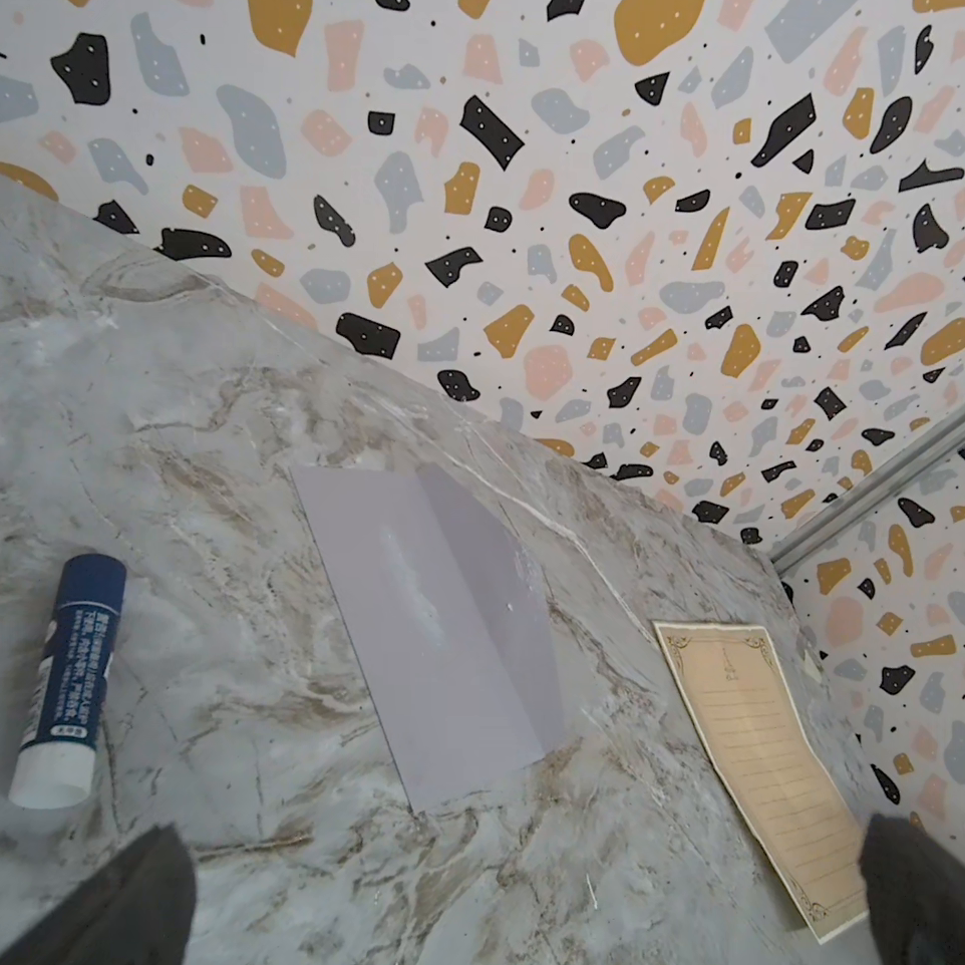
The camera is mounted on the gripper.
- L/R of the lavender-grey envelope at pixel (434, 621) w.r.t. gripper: Left.
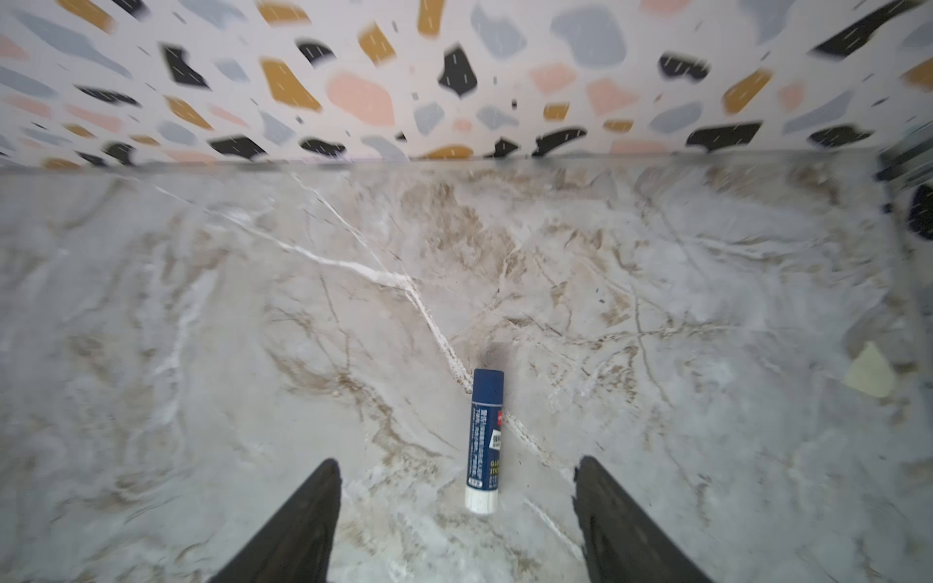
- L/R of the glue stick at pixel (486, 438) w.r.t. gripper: Right.
